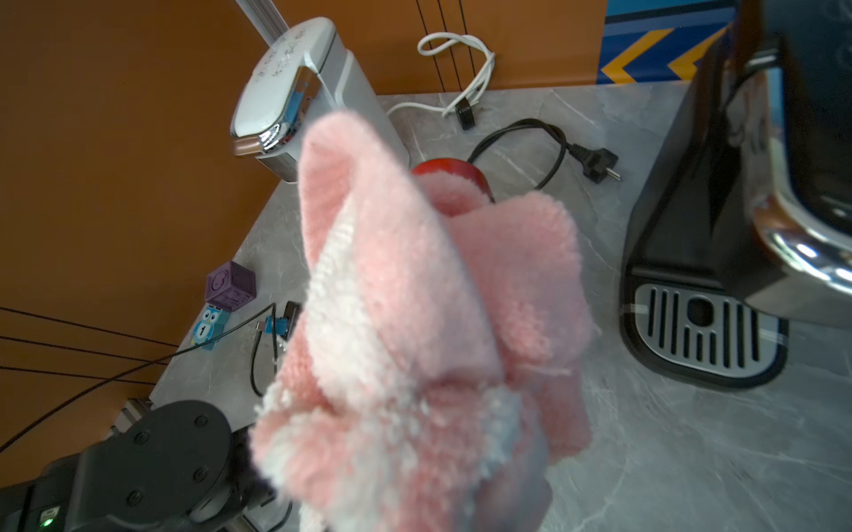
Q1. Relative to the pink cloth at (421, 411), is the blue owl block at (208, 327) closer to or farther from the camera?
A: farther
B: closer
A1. A

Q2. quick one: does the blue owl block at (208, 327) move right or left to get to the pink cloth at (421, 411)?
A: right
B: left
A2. A

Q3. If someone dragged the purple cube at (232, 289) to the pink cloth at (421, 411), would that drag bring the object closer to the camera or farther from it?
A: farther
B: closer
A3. B

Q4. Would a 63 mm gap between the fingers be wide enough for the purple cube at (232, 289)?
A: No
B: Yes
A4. A

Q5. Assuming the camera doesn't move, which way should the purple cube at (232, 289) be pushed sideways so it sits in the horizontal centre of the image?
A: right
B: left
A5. A

